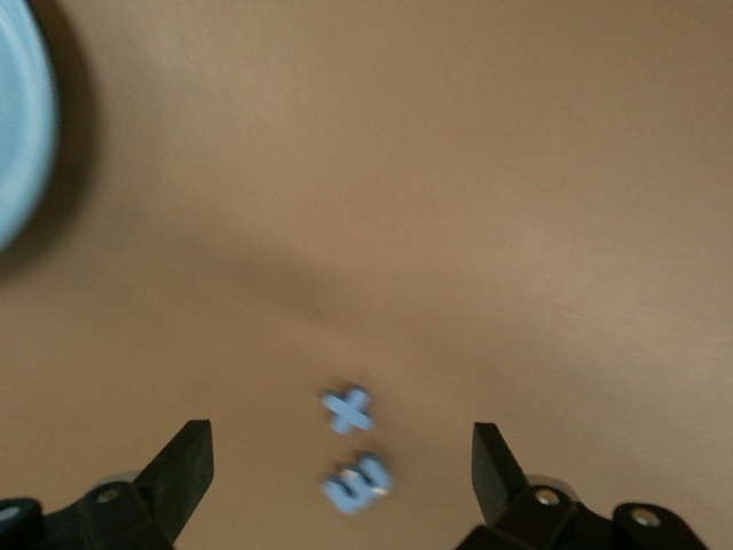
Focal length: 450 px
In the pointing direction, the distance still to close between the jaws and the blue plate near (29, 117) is 7.2 cm.
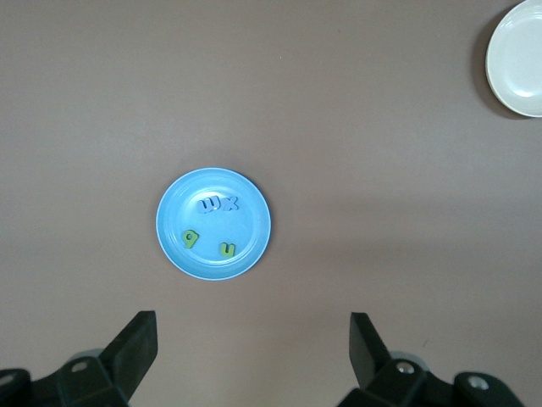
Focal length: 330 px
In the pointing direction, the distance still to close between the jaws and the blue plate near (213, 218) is 42.9 cm.
